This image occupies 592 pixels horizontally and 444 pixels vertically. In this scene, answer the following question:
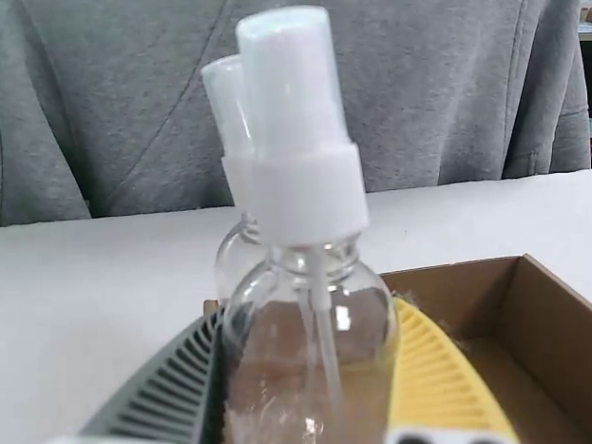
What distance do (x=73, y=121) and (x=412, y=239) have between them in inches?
12.49

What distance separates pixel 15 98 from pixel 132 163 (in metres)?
0.10

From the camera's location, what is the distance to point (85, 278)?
1.106 feet

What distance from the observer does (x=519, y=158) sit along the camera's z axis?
487 millimetres

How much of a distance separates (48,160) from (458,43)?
0.37m

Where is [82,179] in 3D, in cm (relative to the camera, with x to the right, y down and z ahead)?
(-20.6, -4.1, 41.4)

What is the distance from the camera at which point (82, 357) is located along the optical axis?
0.27m

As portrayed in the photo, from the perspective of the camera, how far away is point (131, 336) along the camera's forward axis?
283 millimetres

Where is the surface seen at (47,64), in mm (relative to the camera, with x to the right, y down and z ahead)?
(-200, -126, 345)

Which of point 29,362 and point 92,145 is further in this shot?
point 92,145

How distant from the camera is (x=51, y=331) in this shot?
290 mm

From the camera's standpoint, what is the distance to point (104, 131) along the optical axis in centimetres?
38.0

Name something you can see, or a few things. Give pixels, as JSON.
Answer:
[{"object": "capped bottle", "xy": [304, 306]}]

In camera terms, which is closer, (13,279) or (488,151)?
(13,279)

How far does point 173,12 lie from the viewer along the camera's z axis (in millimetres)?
330

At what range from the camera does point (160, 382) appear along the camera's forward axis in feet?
0.29

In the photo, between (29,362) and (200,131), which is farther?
(200,131)

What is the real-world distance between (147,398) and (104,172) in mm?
363
